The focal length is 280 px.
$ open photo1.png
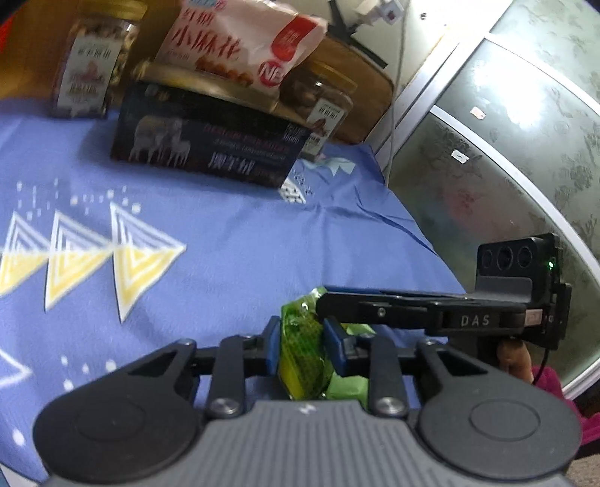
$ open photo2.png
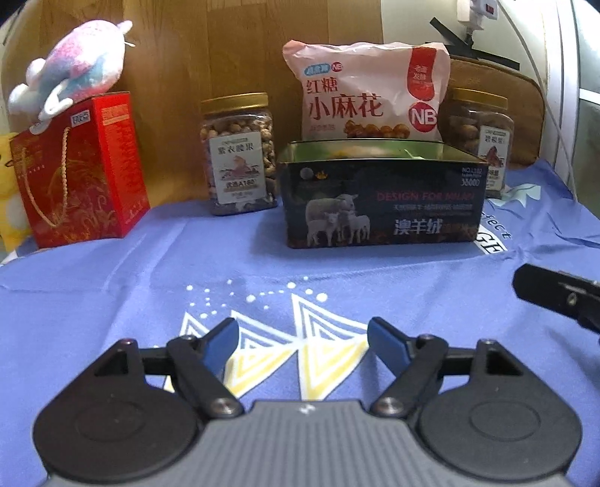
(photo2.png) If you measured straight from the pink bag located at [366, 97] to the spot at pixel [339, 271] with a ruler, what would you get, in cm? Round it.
23 centimetres
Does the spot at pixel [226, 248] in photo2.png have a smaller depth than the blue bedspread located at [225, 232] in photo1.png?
Nope
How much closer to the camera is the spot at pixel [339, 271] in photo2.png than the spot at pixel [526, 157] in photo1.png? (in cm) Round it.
18 centimetres
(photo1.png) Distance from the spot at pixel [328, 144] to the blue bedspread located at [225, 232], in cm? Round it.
43 centimetres
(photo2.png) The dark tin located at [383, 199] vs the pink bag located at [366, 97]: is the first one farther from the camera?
Nope
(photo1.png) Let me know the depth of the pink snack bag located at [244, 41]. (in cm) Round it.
28 centimetres
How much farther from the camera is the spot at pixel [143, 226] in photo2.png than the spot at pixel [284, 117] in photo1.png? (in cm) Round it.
7 centimetres
